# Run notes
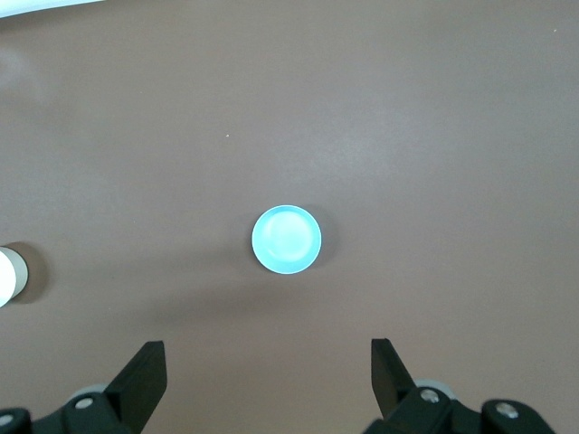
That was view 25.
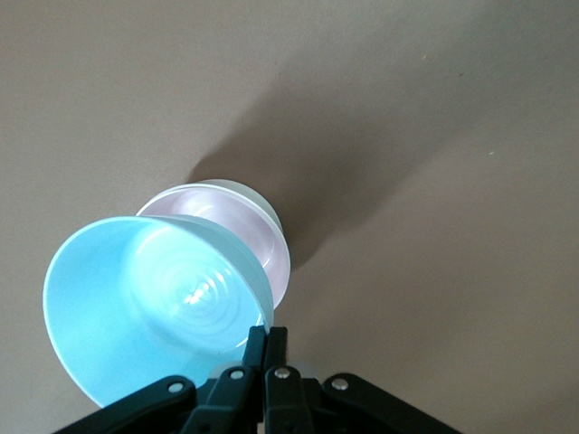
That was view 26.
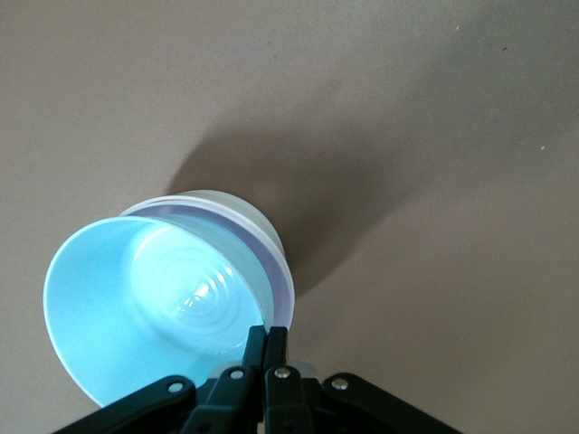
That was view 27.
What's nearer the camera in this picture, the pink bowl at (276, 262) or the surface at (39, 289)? the pink bowl at (276, 262)
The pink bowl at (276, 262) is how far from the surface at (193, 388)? around 9.5 cm
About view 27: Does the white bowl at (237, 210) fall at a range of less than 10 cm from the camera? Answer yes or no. no
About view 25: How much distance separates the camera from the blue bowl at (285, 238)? around 64.4 cm
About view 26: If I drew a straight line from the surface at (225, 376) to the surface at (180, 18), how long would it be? around 22.5 cm
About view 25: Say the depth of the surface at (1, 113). around 64.5 cm
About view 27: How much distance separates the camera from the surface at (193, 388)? around 11.1 cm
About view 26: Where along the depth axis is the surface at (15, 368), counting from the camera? around 38.6 cm
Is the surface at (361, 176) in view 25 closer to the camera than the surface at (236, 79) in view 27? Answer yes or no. no
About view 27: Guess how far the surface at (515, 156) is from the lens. around 19.5 cm
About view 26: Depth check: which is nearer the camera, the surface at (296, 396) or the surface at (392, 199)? the surface at (296, 396)
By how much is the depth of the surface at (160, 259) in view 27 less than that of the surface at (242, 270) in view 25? 45.8 cm
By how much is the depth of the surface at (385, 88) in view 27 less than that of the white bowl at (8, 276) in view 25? 42.4 cm
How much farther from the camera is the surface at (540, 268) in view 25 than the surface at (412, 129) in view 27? 44.5 cm
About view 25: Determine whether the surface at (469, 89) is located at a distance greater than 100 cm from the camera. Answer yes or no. no
